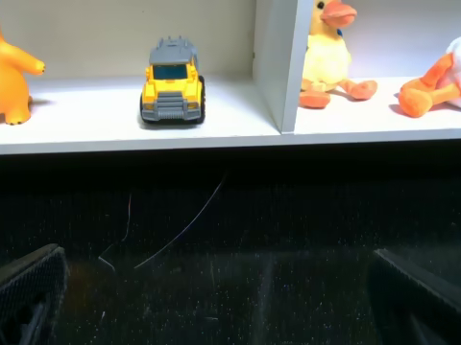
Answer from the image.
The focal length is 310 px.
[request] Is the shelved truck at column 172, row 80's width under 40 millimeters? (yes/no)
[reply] no
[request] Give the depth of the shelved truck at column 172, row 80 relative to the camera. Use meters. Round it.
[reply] Its depth is about 0.29 meters.
